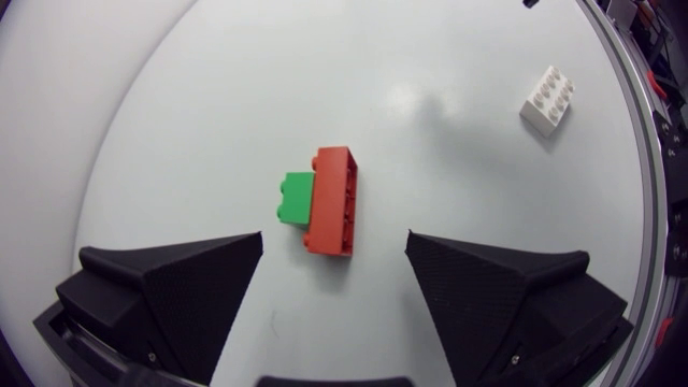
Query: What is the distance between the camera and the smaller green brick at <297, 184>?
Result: 14.6 cm, roughly.
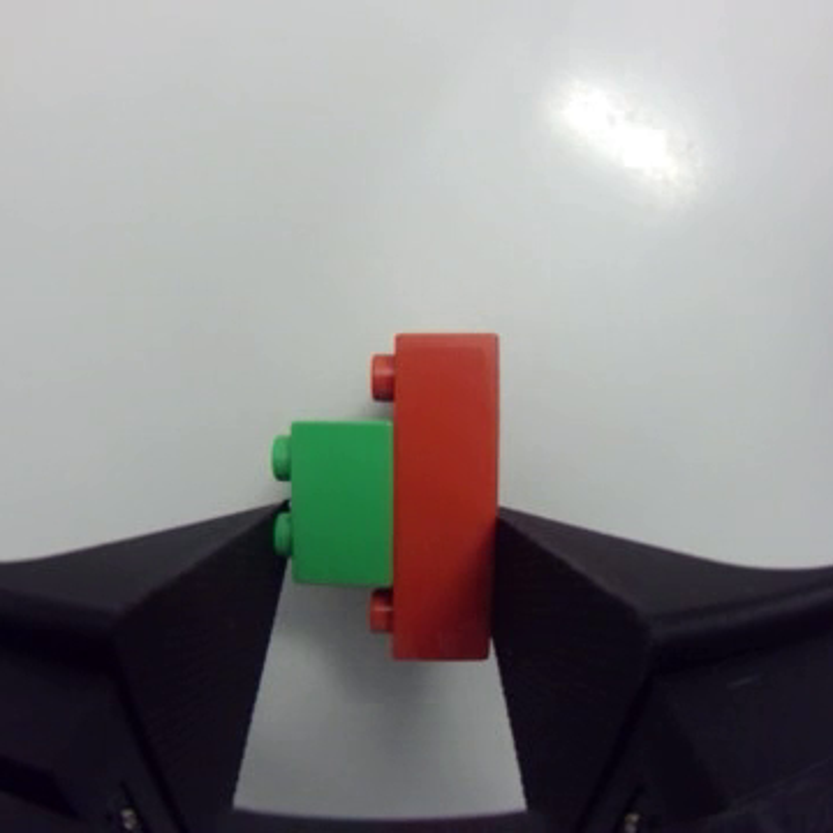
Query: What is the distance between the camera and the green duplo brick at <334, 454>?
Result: 9.0 cm, roughly.
